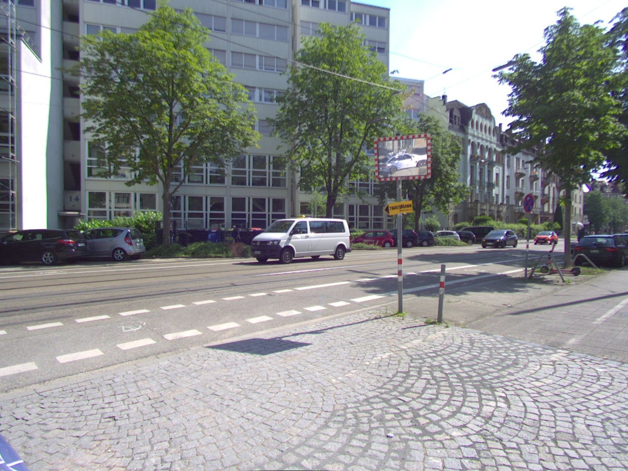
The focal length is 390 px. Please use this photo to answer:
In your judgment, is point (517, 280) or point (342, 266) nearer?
point (517, 280)

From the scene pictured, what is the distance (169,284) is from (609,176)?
29.3 m

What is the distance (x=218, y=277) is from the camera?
12.4 metres

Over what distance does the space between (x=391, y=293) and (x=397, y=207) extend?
1608 inches

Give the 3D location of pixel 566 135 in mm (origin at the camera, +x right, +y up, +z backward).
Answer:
(8295, 3211, -13346)

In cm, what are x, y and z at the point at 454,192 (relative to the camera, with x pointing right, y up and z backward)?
(1416, 426, -4036)

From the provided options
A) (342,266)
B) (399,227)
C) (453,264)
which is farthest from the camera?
(399,227)

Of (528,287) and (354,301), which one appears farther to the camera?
(528,287)

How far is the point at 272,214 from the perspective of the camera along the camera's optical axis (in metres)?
37.2

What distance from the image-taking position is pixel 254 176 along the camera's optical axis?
3886 cm

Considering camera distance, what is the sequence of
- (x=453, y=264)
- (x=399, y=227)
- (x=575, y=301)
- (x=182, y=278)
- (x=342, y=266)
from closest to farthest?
(x=575, y=301), (x=182, y=278), (x=342, y=266), (x=453, y=264), (x=399, y=227)

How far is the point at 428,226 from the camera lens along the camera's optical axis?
5025 centimetres

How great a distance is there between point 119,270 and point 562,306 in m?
14.2

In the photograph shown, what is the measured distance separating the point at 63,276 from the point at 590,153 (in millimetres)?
19180

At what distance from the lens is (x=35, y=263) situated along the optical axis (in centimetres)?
1554

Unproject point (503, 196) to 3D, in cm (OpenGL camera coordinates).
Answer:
(3268, 655, -6948)

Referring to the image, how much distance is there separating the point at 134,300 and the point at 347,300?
4.63 metres

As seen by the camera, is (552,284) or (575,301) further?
(552,284)

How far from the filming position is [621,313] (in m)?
7.07

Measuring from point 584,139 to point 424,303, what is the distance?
10.5m

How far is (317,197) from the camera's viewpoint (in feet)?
122

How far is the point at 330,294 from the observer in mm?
9380

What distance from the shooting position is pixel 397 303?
346 inches
